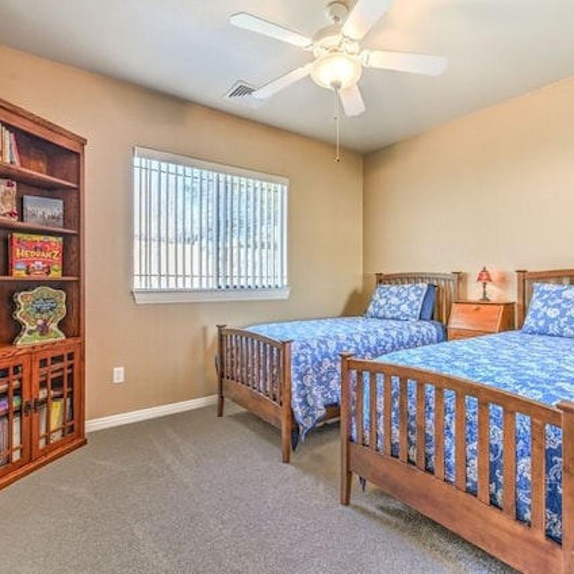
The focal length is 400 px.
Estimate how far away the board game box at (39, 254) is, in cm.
259.1
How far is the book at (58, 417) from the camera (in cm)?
260.9
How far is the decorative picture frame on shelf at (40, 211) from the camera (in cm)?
267.4
